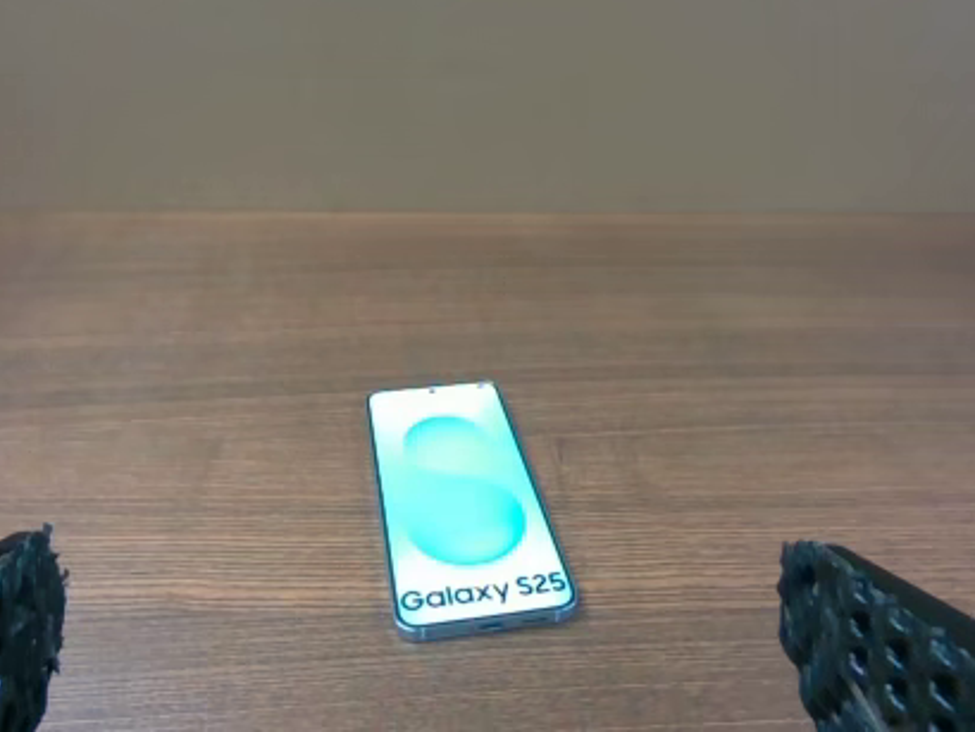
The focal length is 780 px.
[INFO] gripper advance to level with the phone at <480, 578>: 151 millimeters
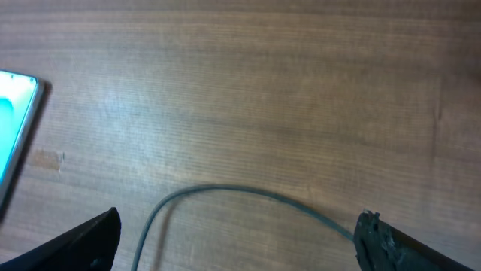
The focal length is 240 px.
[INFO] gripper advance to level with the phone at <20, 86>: 150 millimeters
